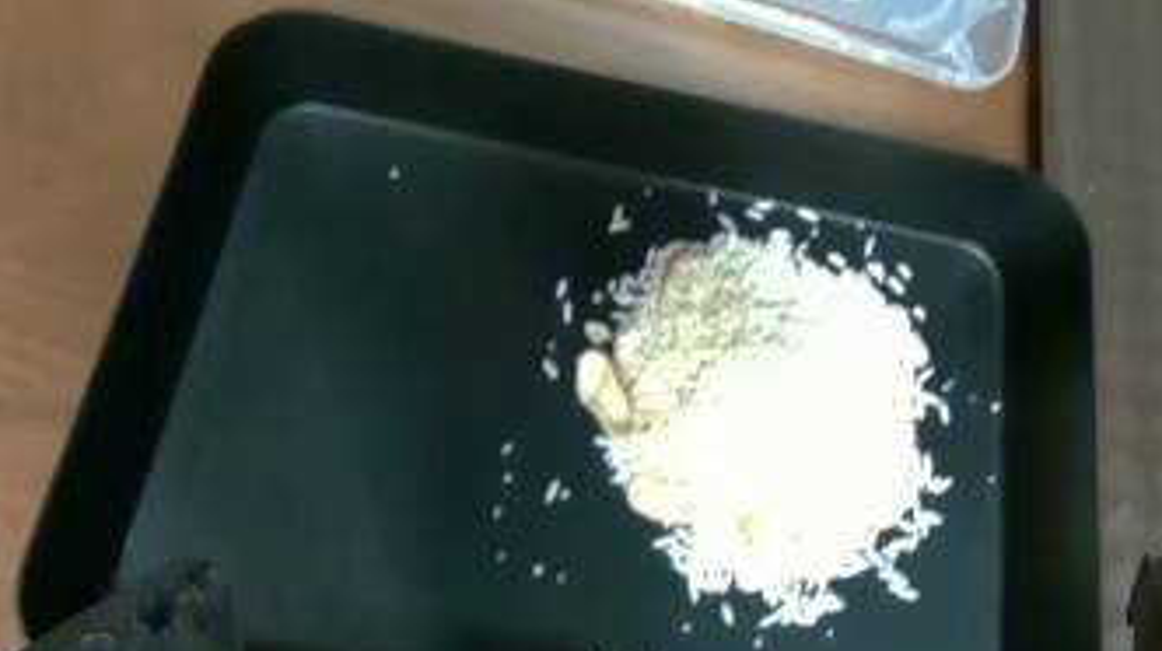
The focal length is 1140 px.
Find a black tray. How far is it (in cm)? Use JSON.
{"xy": [407, 169], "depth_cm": 36.0}
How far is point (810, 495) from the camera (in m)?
0.34
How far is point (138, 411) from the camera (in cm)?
30.1
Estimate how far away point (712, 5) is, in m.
0.41
